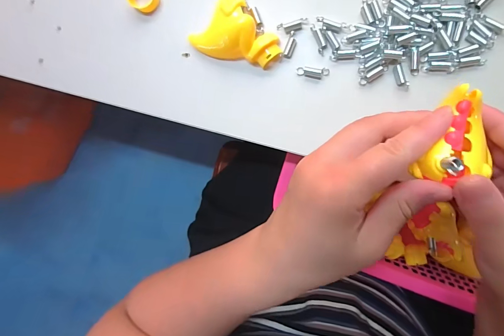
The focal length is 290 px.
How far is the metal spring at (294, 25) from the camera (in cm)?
25.3
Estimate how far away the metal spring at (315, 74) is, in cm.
25.1
